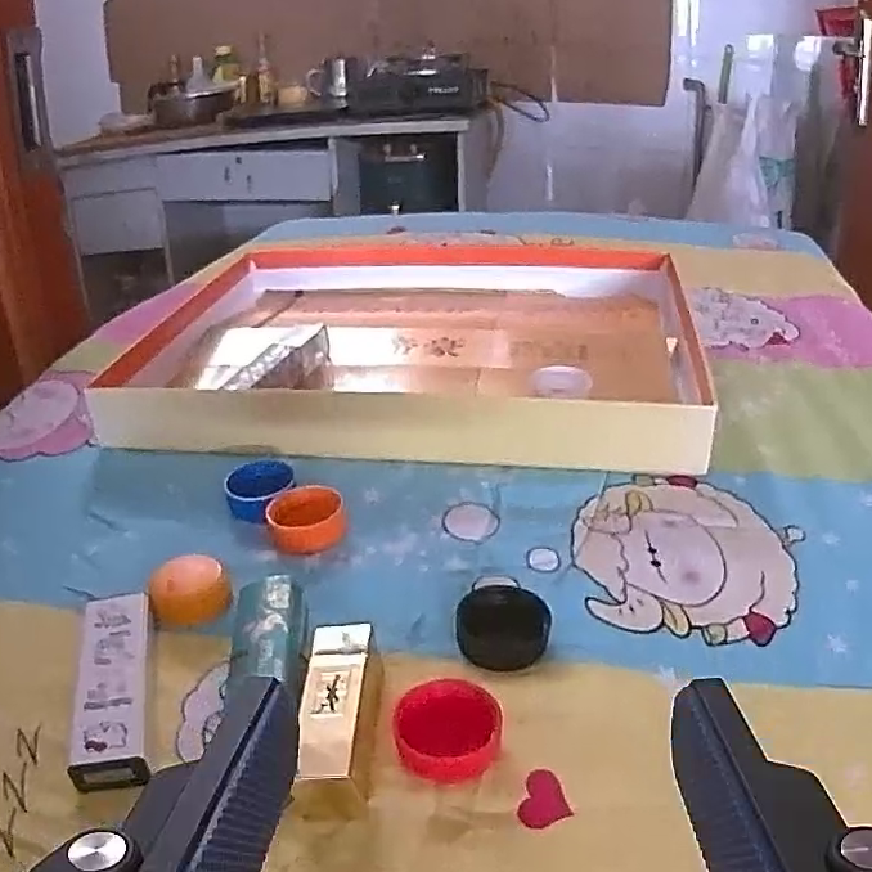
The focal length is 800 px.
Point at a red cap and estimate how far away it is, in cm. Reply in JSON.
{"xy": [444, 723], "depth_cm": 21.5}
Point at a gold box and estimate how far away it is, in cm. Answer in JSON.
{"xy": [337, 706], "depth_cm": 20.7}
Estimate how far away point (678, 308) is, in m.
0.447
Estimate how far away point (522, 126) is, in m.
2.118
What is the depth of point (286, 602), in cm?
25.4
